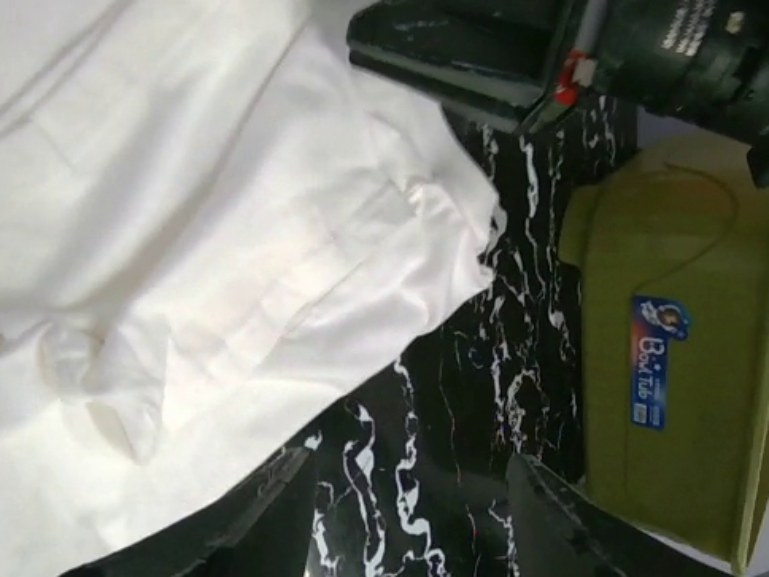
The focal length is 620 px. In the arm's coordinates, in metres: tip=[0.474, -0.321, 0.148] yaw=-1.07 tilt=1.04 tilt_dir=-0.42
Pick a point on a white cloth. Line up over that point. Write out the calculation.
White cloth: at (185, 224)
Going straight down, the gripper lands at: (129, 368)
Gap right in the picture ≈ 0.038 m
Gap up in the picture ≈ 0.048 m
Picture right, in the arm's axes = (cos(yaw), sin(yaw)) = (cos(-1.07), sin(-1.07)) = (0.480, -0.877)
Picture up, in the arm's axes = (-sin(yaw), cos(yaw)) = (0.877, 0.480)
Move = gap right · picture right + gap up · picture up = 0.038 · (0.480, -0.877) + 0.048 · (0.877, 0.480) = (0.060, -0.010) m
New position = tip + move = (0.474, -0.321) + (0.060, -0.010) = (0.534, -0.331) m
Distance to move = √(0.060² + (-0.010)²) = 0.061 m
Lined up to begin with (within 0.02 m)? 0.061 ≥ 0.02, so no
